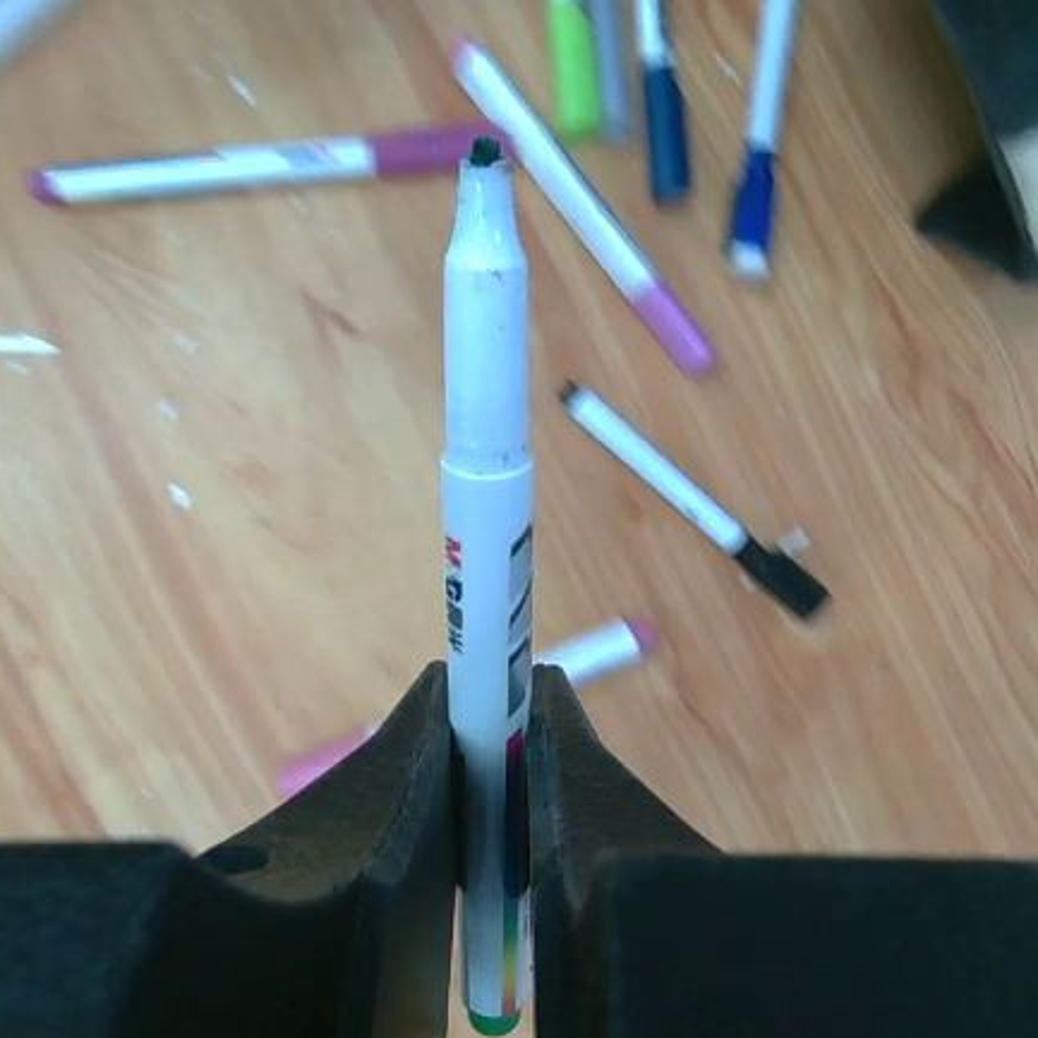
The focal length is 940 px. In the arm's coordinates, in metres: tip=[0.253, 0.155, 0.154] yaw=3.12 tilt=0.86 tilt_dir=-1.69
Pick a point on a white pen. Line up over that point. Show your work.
White pen: pixel (487, 466)
Where the gripper would land: (496, 691)
Error right in the image ≈ -0.005 m
Error up in the image ≈ 0.031 m
Image right, in the arm's axes = (cos(yaw), sin(yaw)) = (cos(3.12), sin(3.12)) = (-1.000, 0.022)
Image up, in the arm's axes = (-sin(yaw), cos(yaw)) = (-0.022, -1.000)
Move = error right × image right + error up × image up = -0.005 × (-1.000, 0.022) + 0.031 × (-0.022, -1.000) = (0.004, -0.031) m
Target = tip + move = (0.253, 0.155) + (0.004, -0.031) = (0.257, 0.124) m
Distance to move = √(0.004² + (-0.031)²) = 0.031 m
Lined up already (within 0.02 m)? 0.031 ≥ 0.02, so no
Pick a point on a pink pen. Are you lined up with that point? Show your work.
Pink pen: pixel (413, 149)
Where the gripper would land: (496, 691)
Error right in the image ≈ -0.016 m
Error up in the image ≈ 0.144 m
Image right, in the arm's axes = (cos(yaw), sin(yaw)) = (cos(3.12), sin(3.12)) = (-1.000, 0.022)
Image up, in the arm's axes = (-sin(yaw), cos(yaw)) = (-0.022, -1.000)
Move = error right × image right + error up × image up = -0.016 × (-1.000, 0.022) + 0.144 × (-0.022, -1.000) = (0.013, -0.144) m
Target = tip + move = (0.253, 0.155) + (0.013, -0.144) = (0.266, 0.011) m
Distance to move = √(0.013² + (-0.144)²) = 0.145 m
Lined up (within 0.02 m)? 0.145 ≥ 0.02, so no
